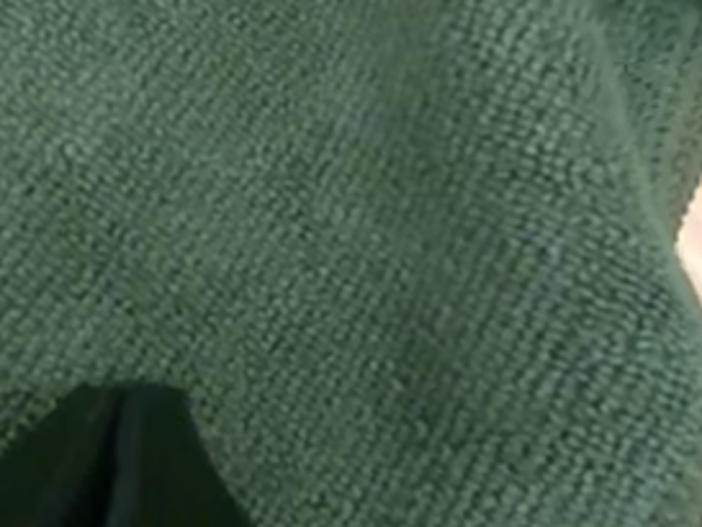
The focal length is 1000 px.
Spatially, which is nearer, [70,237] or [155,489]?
[155,489]

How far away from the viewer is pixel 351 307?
5.05 inches

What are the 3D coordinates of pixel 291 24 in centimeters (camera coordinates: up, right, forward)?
(3.2, -0.8, 13.0)

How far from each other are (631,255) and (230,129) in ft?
0.17

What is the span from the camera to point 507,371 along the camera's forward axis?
125 millimetres

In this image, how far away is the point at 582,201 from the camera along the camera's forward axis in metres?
0.13

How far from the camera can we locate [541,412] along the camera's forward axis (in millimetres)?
125

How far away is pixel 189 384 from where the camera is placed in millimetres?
122

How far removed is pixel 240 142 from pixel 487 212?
0.105 feet

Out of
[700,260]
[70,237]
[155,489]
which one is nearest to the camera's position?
[155,489]

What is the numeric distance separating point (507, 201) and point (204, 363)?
4.2 cm

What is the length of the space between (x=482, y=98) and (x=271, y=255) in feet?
0.11

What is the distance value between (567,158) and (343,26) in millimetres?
33

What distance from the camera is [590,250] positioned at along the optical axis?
126 mm

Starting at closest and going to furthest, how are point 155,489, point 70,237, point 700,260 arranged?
point 155,489
point 70,237
point 700,260

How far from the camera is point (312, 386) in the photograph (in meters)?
0.13

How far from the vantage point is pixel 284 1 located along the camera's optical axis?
13.0 centimetres

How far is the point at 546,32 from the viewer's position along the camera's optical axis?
0.13 metres

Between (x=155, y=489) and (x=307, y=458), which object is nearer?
(x=155, y=489)

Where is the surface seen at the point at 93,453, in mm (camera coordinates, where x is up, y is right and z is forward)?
(-19, -25, 98)

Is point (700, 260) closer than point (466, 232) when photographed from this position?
No

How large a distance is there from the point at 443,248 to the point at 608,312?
0.069 ft

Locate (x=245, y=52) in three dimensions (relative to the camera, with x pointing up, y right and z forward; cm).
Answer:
(2.8, -1.4, 12.9)
